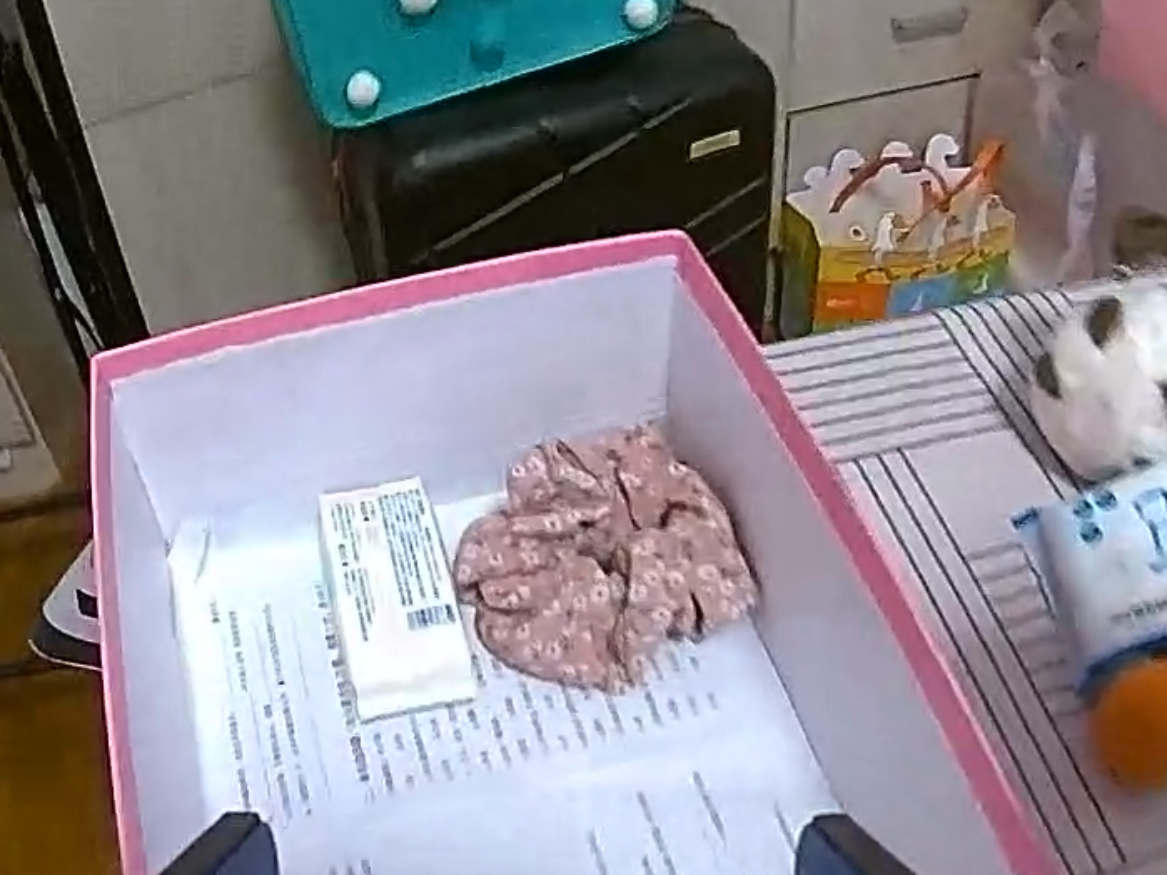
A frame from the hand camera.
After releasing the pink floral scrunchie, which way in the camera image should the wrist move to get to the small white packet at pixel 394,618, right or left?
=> left
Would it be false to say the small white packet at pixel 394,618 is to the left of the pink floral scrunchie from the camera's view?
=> no
